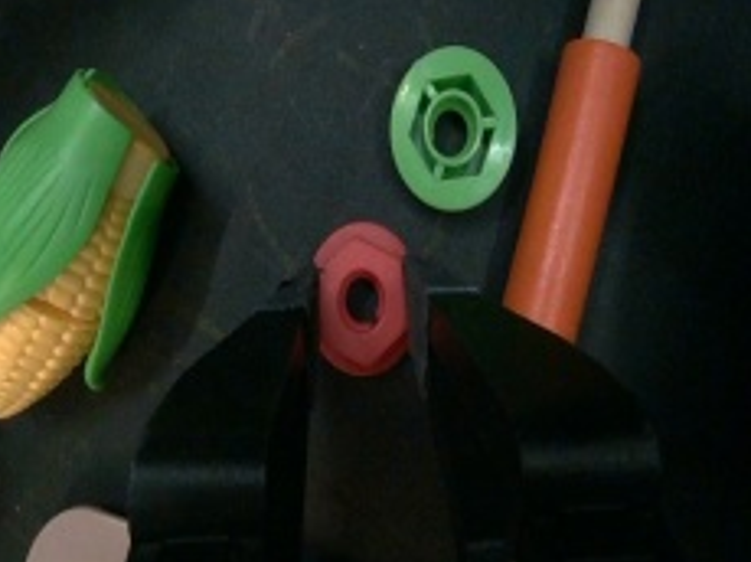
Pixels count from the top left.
If the orange handle started tipping sideways toward the red nut seen at x=364, y=312, which side of the orange handle, right or left as the camera sees it, would need a brace?

left

Which side of the orange handle needs a block so the red nut seen at x=364, y=312 can't slide sideways into it, right or left, from the camera's view?

left

Which direction, right or left as seen in the image, should the green nut seen at x=452, y=115 be nudged to get it farther from the corn cob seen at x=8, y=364?

right

From the camera, which is not to the right of the other, the green nut seen at x=452, y=115 or the corn cob?

the corn cob

